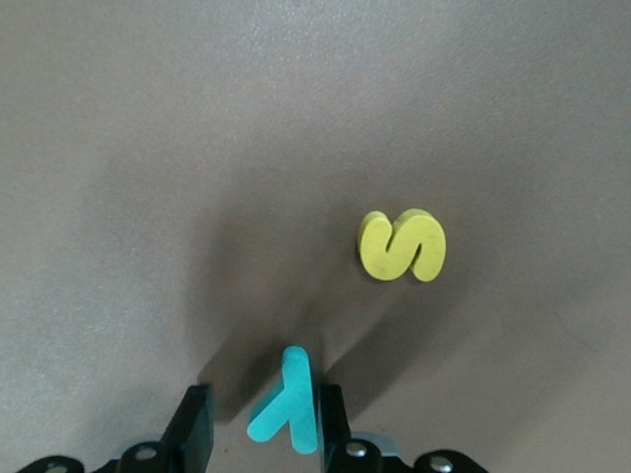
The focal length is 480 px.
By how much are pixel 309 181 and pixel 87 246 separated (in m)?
0.070

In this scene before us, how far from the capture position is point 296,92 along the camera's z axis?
5.23 inches

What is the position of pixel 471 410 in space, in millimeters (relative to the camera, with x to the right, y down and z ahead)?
(51, 57, 161)

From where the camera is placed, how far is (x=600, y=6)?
0.424 ft

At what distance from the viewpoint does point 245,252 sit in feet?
0.474

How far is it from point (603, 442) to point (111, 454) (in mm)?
167

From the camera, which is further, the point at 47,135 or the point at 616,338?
the point at 616,338

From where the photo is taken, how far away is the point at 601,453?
0.546ft

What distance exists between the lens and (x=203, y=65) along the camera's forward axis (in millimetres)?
130

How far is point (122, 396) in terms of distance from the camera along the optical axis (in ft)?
0.513

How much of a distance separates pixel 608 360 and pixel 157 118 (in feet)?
0.518

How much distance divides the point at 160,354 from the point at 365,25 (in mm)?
116

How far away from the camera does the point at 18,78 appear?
13.0 centimetres

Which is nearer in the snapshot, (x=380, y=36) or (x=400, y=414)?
(x=380, y=36)

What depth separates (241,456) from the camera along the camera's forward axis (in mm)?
163

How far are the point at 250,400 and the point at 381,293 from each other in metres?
0.056

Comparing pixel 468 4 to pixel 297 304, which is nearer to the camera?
pixel 468 4

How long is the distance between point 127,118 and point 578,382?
0.162 meters

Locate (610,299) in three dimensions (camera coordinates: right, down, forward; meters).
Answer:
(0.091, 0.019, 0.152)

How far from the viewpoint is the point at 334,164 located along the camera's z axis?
13.8cm

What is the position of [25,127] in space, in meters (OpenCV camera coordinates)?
(-0.083, -0.031, 0.133)
